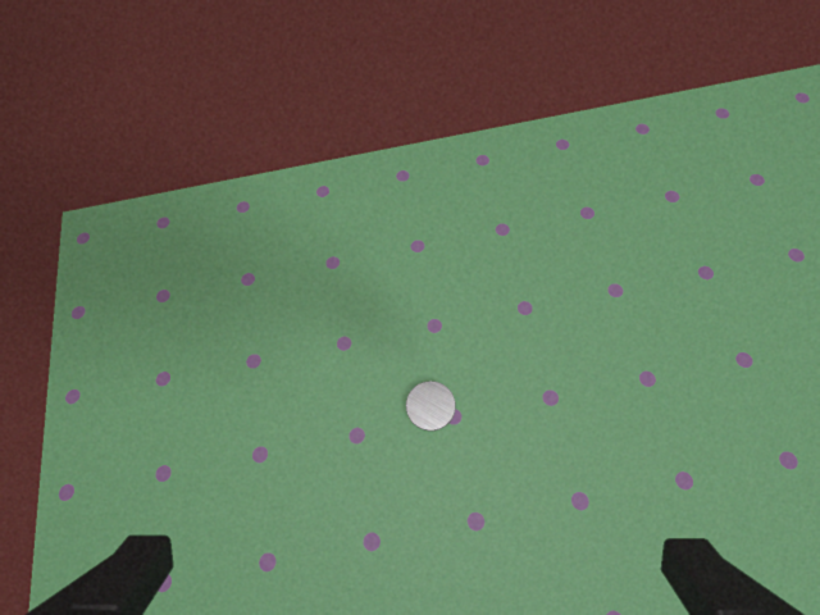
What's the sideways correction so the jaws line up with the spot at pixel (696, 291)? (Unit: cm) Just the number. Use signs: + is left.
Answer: -11.2
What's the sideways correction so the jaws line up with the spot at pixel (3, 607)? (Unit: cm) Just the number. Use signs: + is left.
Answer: +14.6
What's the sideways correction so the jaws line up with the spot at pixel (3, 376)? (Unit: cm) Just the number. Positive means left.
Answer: +17.3
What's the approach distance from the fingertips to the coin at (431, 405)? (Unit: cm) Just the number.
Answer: 9.1
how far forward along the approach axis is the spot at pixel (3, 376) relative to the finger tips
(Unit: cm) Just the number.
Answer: 11.1
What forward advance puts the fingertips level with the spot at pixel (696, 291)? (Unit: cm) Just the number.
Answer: 11.3
